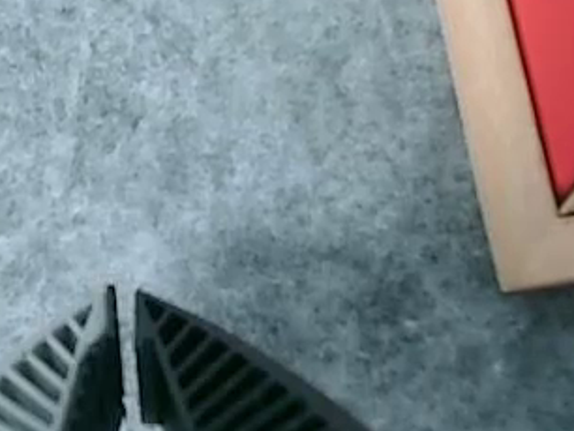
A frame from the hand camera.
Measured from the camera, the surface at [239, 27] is 5.9 in away.
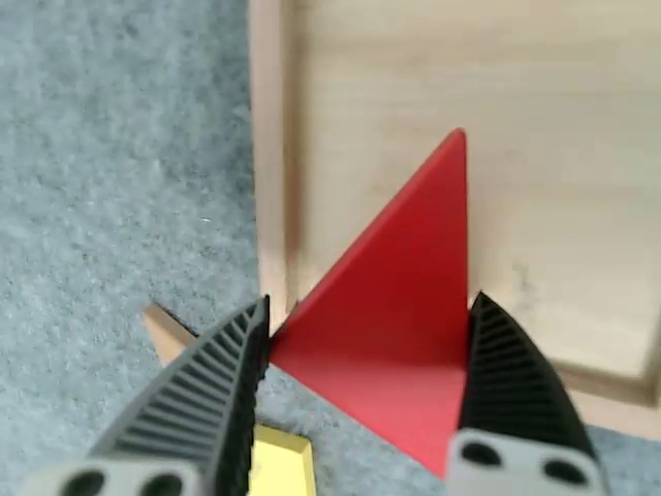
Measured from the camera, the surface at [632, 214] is 4.5 in away.
